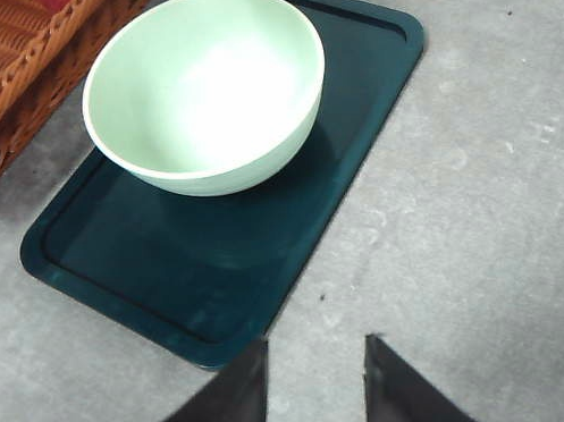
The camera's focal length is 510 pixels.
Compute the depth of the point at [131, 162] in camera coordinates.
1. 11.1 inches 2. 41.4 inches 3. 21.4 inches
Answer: 1.
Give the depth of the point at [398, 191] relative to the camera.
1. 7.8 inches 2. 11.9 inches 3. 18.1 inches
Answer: 2.
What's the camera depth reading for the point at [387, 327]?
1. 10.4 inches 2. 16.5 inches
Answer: 1.
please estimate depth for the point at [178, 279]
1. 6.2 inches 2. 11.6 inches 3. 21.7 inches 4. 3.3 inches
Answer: 2.
